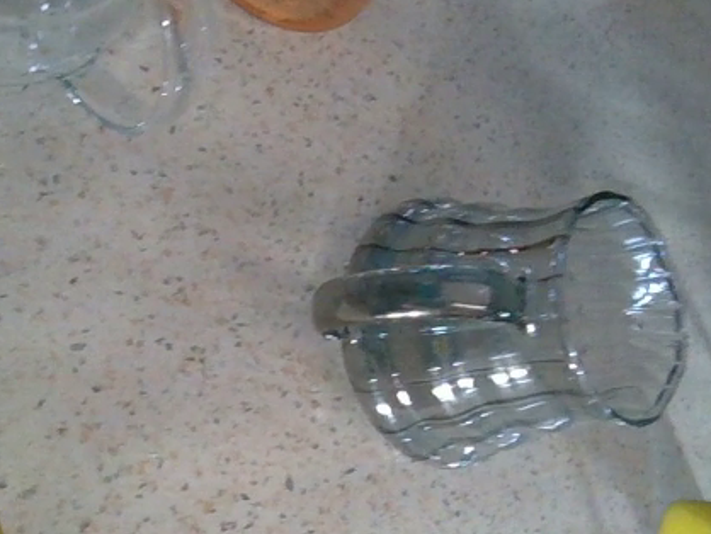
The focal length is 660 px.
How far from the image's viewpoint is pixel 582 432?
35.4cm

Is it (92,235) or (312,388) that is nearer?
(92,235)

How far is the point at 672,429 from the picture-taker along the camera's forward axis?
0.41 meters

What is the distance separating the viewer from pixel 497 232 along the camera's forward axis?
22.4 cm

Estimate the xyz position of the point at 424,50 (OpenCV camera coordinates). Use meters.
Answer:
(0.033, -0.104, 0.324)

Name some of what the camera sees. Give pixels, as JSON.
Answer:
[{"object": "clear glass jug", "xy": [504, 335]}]

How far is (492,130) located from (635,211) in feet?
0.47

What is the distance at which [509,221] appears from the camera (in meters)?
0.23

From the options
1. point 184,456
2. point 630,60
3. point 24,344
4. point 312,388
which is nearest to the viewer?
point 24,344

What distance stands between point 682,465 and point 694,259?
0.15 metres

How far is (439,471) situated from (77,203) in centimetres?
18.1

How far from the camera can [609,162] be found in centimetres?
42.2

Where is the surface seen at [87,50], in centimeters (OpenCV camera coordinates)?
(-8.8, -7.1, 21.3)

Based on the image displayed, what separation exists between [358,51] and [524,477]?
0.21m

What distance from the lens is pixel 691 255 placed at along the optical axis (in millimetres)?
473

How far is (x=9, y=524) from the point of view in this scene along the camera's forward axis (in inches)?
6.83

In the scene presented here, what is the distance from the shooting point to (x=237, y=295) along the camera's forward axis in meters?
0.23
